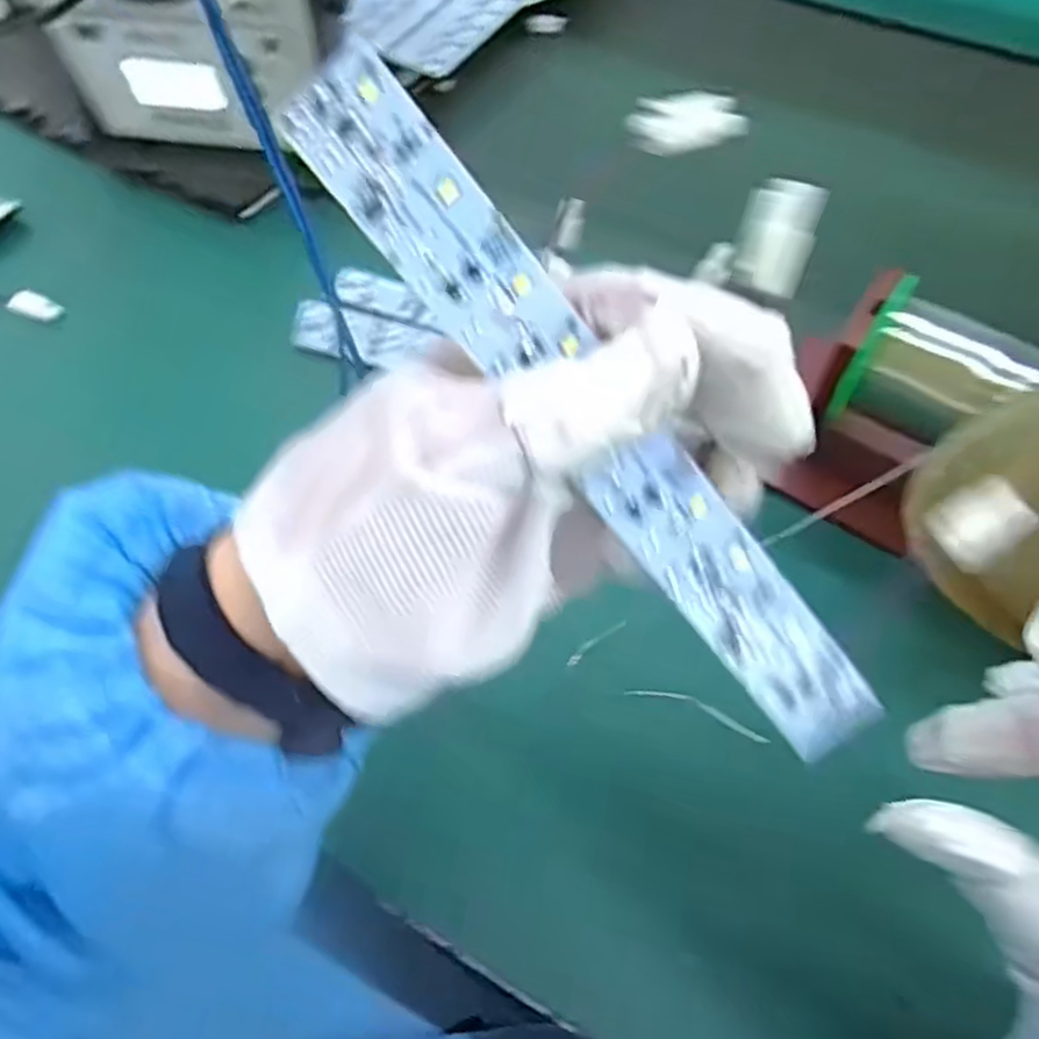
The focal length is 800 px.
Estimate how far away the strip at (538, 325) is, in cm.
18.3
